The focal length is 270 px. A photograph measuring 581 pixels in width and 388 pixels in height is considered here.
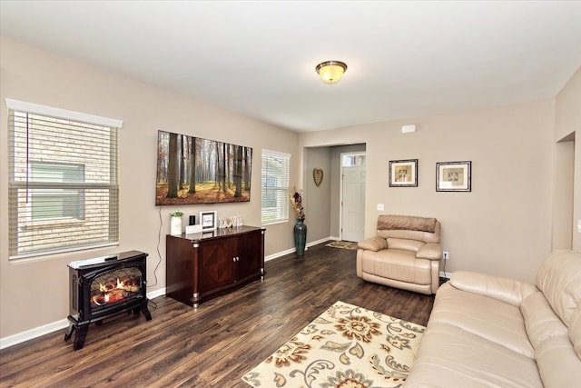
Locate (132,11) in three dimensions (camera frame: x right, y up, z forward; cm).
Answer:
(-113, 131, 193)

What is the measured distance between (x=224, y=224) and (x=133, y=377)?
2420 millimetres

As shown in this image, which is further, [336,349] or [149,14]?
[336,349]

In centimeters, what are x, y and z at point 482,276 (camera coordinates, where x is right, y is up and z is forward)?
(180, -77, 252)

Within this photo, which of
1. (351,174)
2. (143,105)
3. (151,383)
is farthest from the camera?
(351,174)

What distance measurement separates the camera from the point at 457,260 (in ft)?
14.1

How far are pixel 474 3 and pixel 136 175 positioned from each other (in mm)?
3531

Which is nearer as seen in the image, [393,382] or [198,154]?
[393,382]

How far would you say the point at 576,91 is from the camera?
282cm

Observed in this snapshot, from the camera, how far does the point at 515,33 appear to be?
6.97 ft

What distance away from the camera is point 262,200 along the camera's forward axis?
5098 millimetres

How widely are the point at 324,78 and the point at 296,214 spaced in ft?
11.6

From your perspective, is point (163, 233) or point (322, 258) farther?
point (322, 258)

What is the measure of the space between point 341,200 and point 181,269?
4761mm

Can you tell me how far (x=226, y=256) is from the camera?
141 inches

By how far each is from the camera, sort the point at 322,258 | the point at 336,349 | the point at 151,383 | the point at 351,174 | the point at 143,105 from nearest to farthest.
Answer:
the point at 151,383
the point at 336,349
the point at 143,105
the point at 322,258
the point at 351,174

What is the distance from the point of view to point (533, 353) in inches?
62.1

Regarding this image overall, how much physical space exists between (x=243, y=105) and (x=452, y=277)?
3449 mm

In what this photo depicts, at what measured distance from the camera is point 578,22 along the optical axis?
6.49ft

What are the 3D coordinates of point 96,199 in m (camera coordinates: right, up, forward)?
(-2.08, -0.06, 2.90)

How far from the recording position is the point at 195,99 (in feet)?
12.5

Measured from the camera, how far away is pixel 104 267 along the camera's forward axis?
2.48 m

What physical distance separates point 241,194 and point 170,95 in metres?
1.78
